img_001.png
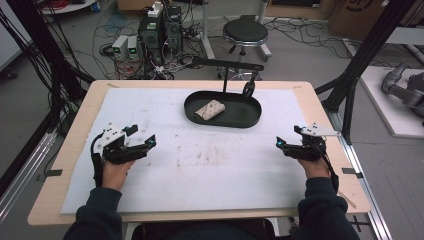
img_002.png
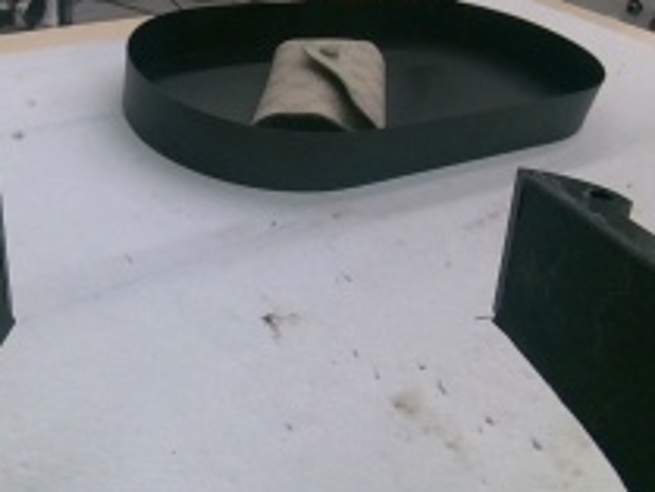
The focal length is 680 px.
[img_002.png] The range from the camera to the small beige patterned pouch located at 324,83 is 343 mm.
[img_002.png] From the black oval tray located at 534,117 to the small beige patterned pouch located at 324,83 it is 111 mm.
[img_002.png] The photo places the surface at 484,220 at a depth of 321 mm.
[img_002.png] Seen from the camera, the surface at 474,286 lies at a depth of 281 mm.
